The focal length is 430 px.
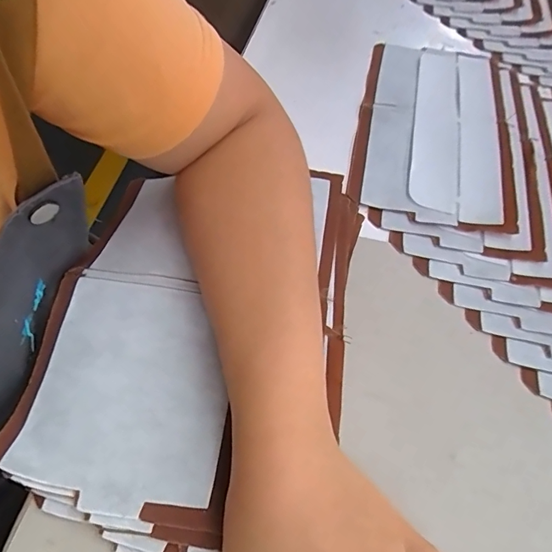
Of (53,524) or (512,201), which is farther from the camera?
(512,201)

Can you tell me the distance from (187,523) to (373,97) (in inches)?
14.70

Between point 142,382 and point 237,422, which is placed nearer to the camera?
point 237,422

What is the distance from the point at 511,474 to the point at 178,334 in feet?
0.66

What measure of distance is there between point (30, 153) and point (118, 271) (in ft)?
0.34

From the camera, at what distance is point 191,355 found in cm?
25.2

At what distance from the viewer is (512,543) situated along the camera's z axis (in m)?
0.22

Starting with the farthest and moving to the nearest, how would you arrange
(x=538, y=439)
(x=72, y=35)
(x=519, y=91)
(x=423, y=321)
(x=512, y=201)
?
(x=519, y=91)
(x=512, y=201)
(x=423, y=321)
(x=538, y=439)
(x=72, y=35)

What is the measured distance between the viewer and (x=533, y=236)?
311 mm

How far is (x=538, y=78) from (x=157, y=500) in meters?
0.50

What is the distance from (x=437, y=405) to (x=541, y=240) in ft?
0.48

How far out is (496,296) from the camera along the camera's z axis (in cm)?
29.5

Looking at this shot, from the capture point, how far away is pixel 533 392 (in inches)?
10.34

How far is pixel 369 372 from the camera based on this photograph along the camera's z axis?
27.4 centimetres

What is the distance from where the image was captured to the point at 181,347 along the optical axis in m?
0.25

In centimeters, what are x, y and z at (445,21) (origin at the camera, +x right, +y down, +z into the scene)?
(19.5, -29.2, 49.7)

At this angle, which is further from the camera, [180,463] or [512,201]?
[512,201]

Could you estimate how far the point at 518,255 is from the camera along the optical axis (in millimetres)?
307

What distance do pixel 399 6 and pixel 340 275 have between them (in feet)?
1.28

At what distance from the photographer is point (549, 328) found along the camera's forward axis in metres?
0.28

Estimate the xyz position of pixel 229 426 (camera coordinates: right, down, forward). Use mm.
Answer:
(-24, 77, 221)

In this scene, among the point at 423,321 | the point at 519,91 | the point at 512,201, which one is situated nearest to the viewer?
the point at 423,321

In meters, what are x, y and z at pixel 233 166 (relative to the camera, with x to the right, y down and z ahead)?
(-0.026, -0.067, 0.267)
